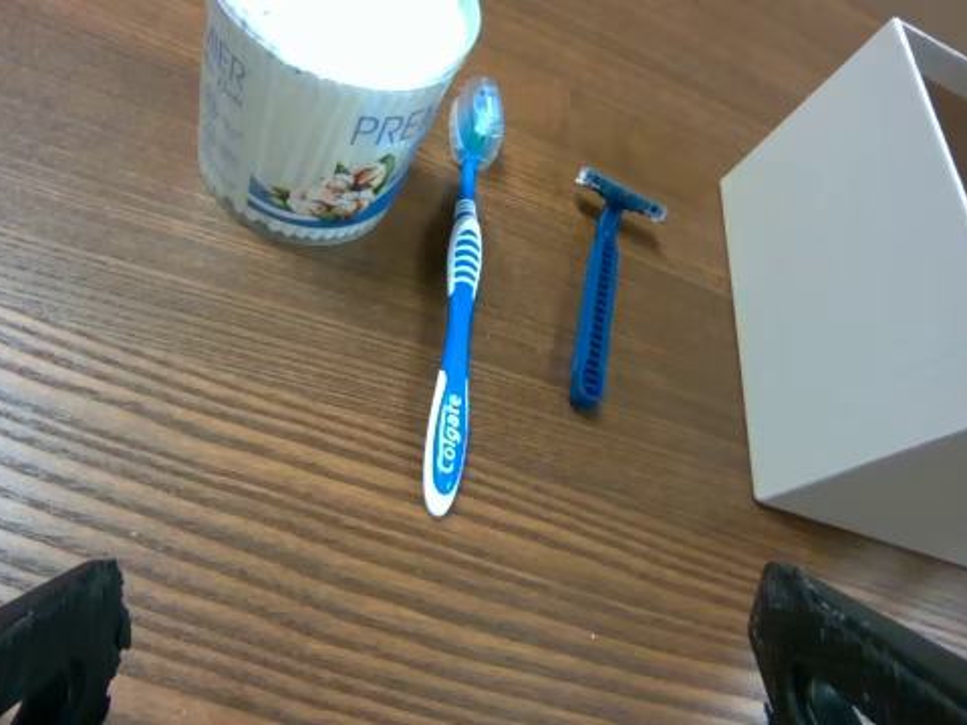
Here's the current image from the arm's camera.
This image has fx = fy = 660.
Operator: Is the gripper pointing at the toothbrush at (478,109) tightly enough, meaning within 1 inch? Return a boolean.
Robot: False
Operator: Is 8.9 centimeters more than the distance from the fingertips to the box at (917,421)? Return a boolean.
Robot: False
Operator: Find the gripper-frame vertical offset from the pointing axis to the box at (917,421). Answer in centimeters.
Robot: 3.3 centimeters down.
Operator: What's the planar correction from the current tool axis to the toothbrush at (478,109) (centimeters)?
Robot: 1.5 centimeters right, then 4.8 centimeters up.
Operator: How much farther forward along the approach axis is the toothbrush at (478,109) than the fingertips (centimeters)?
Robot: 22.0 centimeters.
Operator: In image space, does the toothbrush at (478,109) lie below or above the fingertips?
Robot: Above.
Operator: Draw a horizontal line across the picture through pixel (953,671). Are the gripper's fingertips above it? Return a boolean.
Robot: True.
